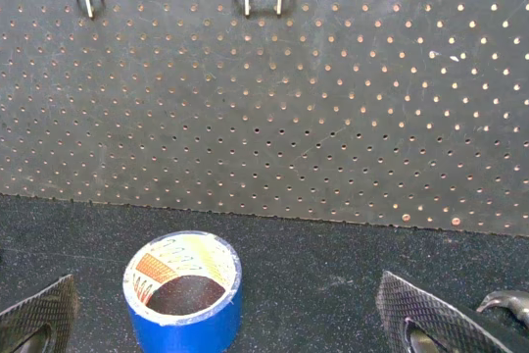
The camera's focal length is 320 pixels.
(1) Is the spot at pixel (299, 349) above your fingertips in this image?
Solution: no
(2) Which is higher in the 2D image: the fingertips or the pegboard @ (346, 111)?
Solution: the pegboard @ (346, 111)
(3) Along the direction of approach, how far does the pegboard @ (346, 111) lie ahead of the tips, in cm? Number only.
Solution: 23.4
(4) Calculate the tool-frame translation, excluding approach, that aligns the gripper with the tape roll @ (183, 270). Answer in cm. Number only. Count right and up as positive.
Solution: -4.5, -14.1
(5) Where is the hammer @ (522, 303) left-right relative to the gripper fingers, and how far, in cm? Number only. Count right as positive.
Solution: +23.6
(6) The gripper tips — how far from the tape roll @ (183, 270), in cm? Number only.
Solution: 20.9
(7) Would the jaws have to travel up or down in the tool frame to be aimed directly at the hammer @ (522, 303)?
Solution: down
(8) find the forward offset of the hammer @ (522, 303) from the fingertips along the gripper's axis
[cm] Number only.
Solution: 11.2
